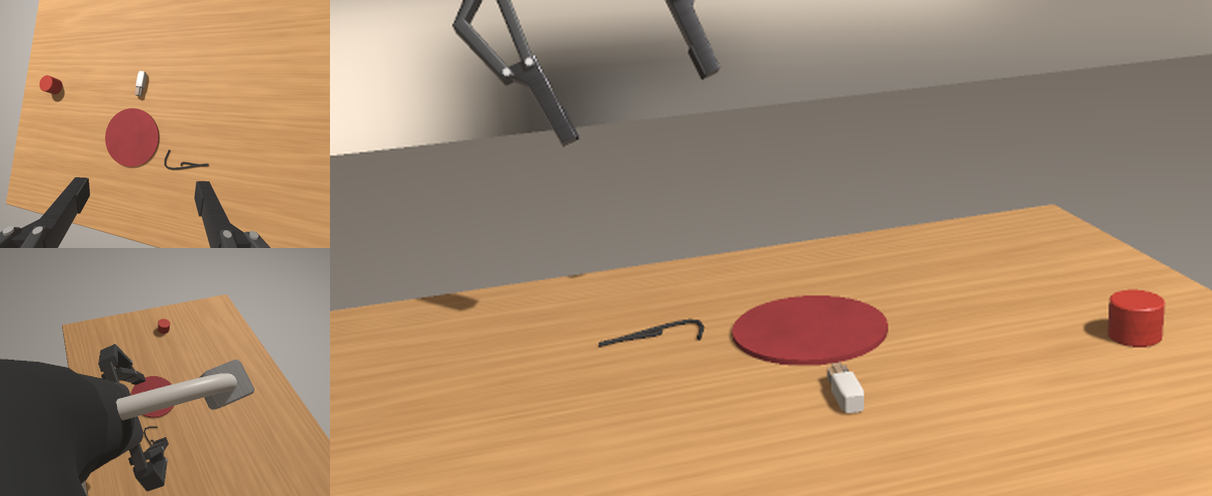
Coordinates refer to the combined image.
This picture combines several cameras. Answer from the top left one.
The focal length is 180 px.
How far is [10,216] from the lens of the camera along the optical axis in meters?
1.49

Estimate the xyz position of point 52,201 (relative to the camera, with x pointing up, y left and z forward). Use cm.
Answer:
(-15.5, 22.3, 36.4)

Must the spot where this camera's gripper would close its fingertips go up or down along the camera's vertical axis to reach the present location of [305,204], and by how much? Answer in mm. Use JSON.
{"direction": "down", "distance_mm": 57}

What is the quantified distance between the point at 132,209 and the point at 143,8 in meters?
0.37

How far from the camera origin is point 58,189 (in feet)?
1.19

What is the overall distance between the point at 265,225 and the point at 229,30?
0.30 meters

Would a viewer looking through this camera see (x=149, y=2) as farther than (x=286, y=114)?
Yes

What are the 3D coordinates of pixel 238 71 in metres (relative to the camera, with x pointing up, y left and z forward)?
(0.083, -0.118, 0.290)

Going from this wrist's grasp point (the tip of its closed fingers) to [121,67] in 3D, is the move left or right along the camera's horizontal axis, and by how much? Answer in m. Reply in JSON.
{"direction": "left", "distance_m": 0.065}

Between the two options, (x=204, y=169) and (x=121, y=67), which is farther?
(x=121, y=67)

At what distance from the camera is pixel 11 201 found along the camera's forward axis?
0.39 m

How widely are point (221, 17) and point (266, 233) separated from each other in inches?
13.45

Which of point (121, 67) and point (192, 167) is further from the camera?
point (121, 67)

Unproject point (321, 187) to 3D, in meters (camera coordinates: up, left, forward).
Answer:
(-0.085, -0.211, 0.246)

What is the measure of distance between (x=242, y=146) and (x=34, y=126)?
42.0cm

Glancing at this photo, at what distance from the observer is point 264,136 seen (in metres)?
0.27

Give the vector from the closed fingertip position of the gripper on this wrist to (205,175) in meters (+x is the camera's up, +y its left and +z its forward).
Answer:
(-0.028, -0.083, 0.136)

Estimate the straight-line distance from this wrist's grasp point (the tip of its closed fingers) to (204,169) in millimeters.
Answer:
160

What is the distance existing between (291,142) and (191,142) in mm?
143

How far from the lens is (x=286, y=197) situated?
0.26 metres

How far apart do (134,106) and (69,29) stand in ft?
0.79

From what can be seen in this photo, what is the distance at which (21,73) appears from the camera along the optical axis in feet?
5.31

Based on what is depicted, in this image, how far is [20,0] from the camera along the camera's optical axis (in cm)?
172.1

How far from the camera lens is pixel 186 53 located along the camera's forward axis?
317 millimetres

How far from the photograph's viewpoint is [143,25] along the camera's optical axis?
1.137ft
